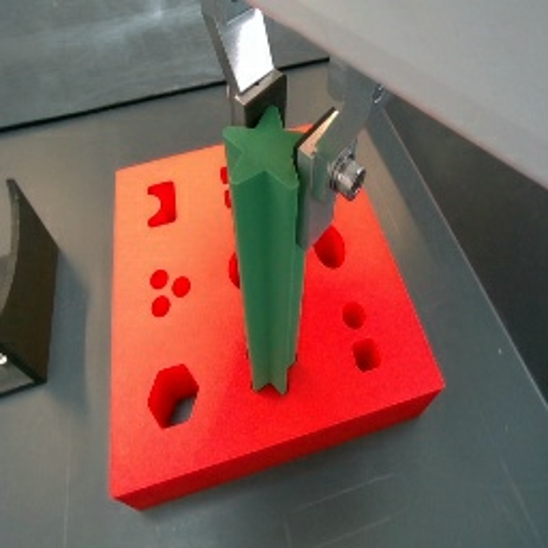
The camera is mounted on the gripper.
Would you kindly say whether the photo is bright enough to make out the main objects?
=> Bright enough, slightly soft
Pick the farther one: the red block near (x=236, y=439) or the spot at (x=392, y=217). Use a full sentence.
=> Between the spot at (x=392, y=217) and the red block near (x=236, y=439), the one that lies farther from the camera is the spot at (x=392, y=217).
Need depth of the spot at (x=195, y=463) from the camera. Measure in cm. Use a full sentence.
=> The z-distance from the camera to the spot at (x=195, y=463) is 21.3cm.
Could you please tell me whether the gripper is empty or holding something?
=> Holding something
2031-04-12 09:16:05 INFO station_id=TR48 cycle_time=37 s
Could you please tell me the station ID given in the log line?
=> TR48
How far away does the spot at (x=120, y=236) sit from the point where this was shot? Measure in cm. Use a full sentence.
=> From the lens, the spot at (x=120, y=236) is about 29.4cm away.
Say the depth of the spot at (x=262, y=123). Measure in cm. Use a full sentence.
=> The spot at (x=262, y=123) lies at roughly 13.9cm from the camera.
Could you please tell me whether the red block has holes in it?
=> Yes, the red block has several holes in it.
